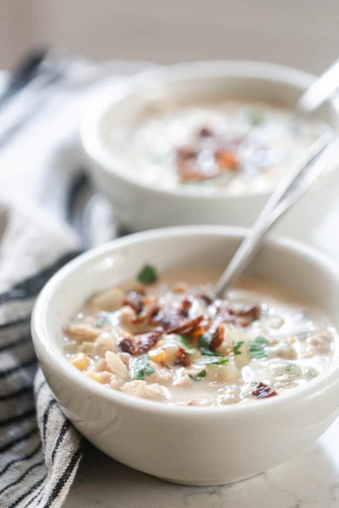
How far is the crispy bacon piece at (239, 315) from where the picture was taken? From where the picture was taken, the crispy bacon piece at (239, 315) is about 45.8 centimeters away.
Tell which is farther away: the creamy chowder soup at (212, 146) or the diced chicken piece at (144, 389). In this photo, of the creamy chowder soup at (212, 146) and the diced chicken piece at (144, 389), the more distant one is the creamy chowder soup.
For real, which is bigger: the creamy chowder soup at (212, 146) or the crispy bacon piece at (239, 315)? Of the two objects, the creamy chowder soup at (212, 146) and the crispy bacon piece at (239, 315), the larger is the creamy chowder soup.
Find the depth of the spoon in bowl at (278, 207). The depth of the spoon in bowl at (278, 207) is 49.8 centimeters.
